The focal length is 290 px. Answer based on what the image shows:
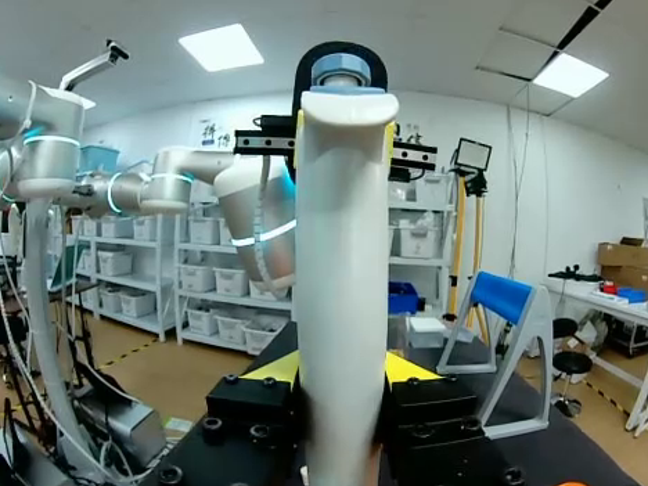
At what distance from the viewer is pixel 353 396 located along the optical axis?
7.0 cm

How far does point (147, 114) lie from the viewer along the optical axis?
308.6cm

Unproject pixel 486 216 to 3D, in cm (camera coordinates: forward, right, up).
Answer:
(252.9, 157.9, 26.2)

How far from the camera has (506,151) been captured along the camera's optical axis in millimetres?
2490

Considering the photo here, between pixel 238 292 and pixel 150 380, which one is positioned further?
pixel 238 292

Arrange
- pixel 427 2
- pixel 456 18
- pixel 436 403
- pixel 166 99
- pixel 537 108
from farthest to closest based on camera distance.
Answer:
pixel 166 99 > pixel 537 108 > pixel 456 18 > pixel 427 2 > pixel 436 403

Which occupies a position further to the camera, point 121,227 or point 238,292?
point 121,227

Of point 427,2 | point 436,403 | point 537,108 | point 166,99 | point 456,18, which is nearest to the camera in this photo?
point 436,403

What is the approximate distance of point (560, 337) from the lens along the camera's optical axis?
1.448 meters

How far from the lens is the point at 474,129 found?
2.539m

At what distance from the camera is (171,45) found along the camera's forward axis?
71.36 inches

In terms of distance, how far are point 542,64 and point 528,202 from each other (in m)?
1.443

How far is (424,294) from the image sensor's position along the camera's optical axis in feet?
8.581

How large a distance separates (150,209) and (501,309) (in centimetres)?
86.1

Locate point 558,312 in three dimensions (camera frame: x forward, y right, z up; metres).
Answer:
(2.267, 2.442, -0.729)

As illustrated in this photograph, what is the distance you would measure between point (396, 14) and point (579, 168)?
2696 mm

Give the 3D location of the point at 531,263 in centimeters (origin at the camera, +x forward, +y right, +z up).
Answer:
(246.4, 212.8, -21.2)

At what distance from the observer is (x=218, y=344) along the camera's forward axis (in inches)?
93.80

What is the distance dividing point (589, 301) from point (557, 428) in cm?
187.2

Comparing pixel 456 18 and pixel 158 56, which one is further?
pixel 158 56

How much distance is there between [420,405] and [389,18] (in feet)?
7.369

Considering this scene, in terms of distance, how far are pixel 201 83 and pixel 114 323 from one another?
2834mm

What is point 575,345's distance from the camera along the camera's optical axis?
1649 mm
